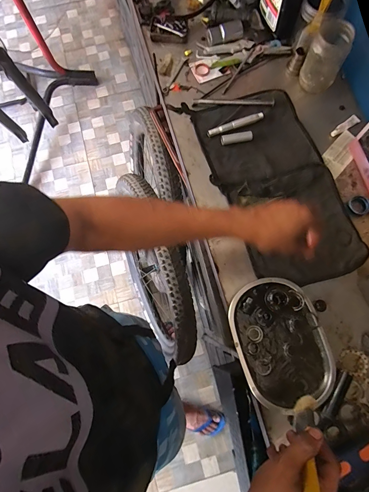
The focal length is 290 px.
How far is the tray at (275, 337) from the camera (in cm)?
51.2
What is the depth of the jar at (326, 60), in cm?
60.8
